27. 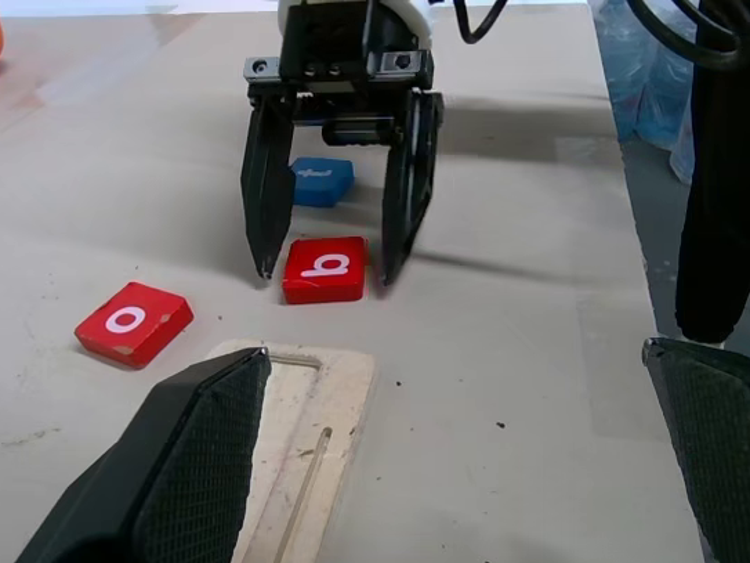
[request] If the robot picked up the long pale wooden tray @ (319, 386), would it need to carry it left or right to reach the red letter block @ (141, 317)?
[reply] Left.
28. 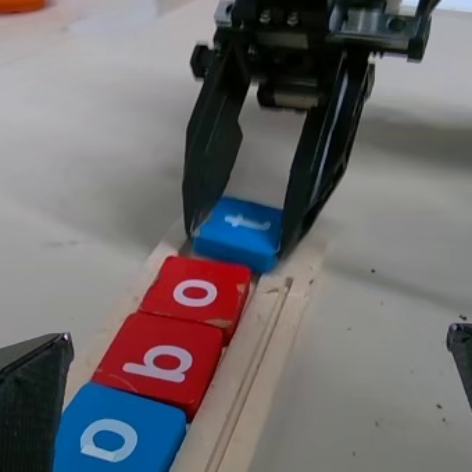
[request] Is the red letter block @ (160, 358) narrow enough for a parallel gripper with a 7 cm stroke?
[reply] Yes.
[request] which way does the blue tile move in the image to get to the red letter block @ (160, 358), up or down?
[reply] Up.
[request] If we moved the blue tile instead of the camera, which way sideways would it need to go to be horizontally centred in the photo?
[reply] Right.
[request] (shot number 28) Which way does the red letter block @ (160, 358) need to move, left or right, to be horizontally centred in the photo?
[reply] Right.
